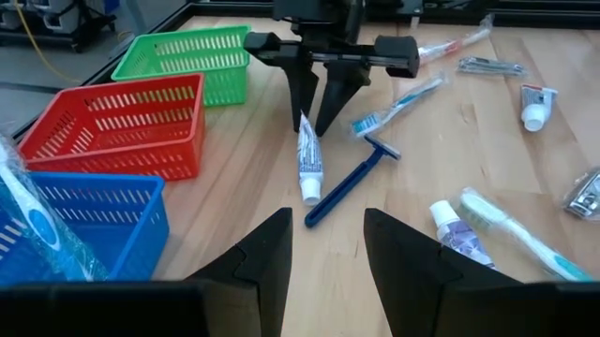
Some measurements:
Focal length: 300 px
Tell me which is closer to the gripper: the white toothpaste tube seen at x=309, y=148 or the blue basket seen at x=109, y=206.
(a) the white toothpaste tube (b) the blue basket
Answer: (a) the white toothpaste tube
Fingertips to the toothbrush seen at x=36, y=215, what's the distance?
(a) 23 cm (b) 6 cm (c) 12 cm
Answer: (a) 23 cm
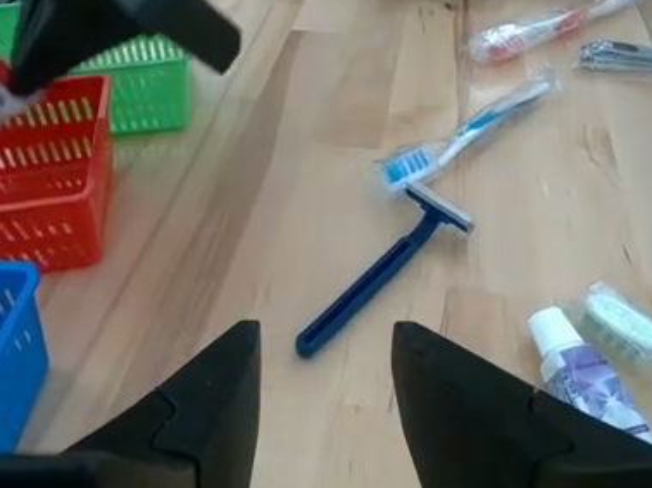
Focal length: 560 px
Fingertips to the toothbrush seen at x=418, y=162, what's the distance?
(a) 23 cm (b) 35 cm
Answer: (a) 23 cm
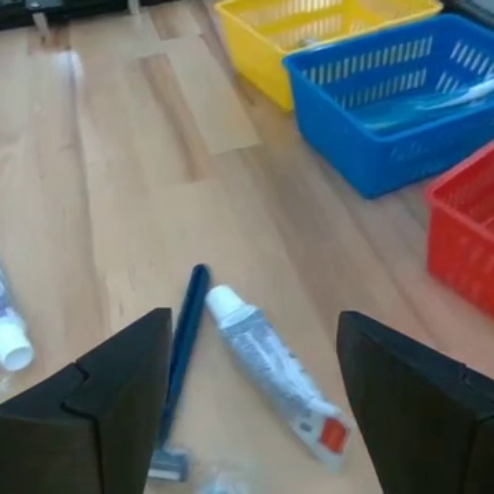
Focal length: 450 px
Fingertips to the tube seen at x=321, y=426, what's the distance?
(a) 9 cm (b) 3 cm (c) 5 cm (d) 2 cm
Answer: (a) 9 cm
